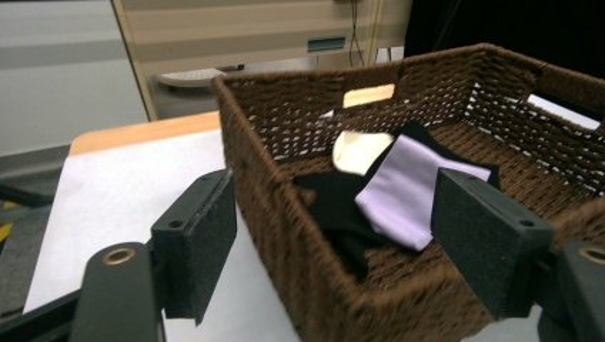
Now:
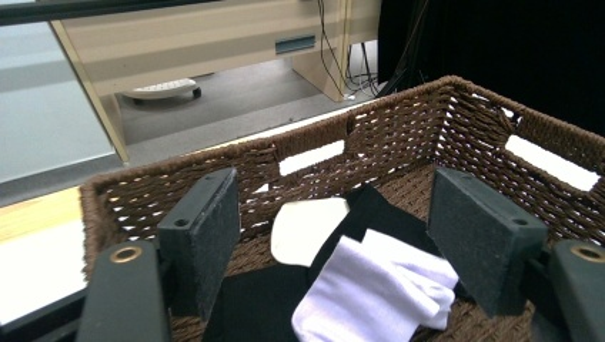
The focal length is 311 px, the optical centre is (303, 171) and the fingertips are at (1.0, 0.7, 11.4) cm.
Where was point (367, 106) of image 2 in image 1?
[415, 57]
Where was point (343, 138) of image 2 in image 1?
[394, 83]
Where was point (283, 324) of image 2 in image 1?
[346, 206]
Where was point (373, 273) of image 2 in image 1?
[423, 162]
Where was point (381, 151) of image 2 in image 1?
[422, 101]
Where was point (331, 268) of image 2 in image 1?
[388, 163]
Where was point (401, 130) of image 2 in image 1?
[440, 85]
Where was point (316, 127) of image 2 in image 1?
[375, 67]
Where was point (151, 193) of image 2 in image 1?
[252, 97]
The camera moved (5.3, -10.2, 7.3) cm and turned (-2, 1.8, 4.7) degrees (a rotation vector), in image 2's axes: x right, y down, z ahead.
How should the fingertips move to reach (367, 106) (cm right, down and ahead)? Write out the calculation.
Match in image 1: (415, 57)
Lens distortion: small
Without the rotation = (415, 57) rotated by (2, -1.8, -4.7) degrees = (395, 37)
Parallax in y = 37 - 106 = -69 px
Pixels from centre = 37 - 171 = -134 px
Depth = (focal length * move down - pixels from centre * move ahead) / parallax = (311 * (-10.2) - (-134) * 7.3) / (-69) = (-3172.2 - (-978.2)) / (-69) = -2194 / (-69) = 31.8 cm
Right of the camera = (x - centre x) * depth / focal length = (367 - 303) * 31.8 / 311 = 6.5 cm
Down from the camera = (y - centre y) * depth / focal length = (106 - 171) * 31.8 / 311 = -6.6 cm
Offset = (right, down, depth) - fingertips = (6.5, -6.6, 31.8) - (1.0, 0.7, 11.4) = (5.5, -7.3, 20.4) cm
Between the fingers? no
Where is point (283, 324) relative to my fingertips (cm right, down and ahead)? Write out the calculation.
Match in image 1: (346, 206)
Lens distortion: small
Without the rotation = (346, 206) rotated by (2, -1.8, -4.7) degrees = (338, 192)
Parallax in y = 192 - 324 = -132 px
Pixels from centre = 192 - 171 = 21 px
Depth = (focal length * move down - pixels from centre * move ahead) / parallax = (311 * (-10.2) - 21 * 7.3) / (-132) = (-3172.2 - 153.3) / (-132) = -3325.5 / (-132) = 25.2 cm
Right of the camera = (x - centre x) * depth / focal length = (283 - 303) * 25.2 / 311 = -1.6 cm
Down from the camera = (y - centre y) * depth / focal length = (324 - 171) * 25.2 / 311 = 12.4 cm
Offset = (right, down, depth) - fingertips = (-1.6, 12.4, 25.2) - (1.0, 0.7, 11.4) = (-2.6, 11.7, 13.8) cm
Between the fingers? no
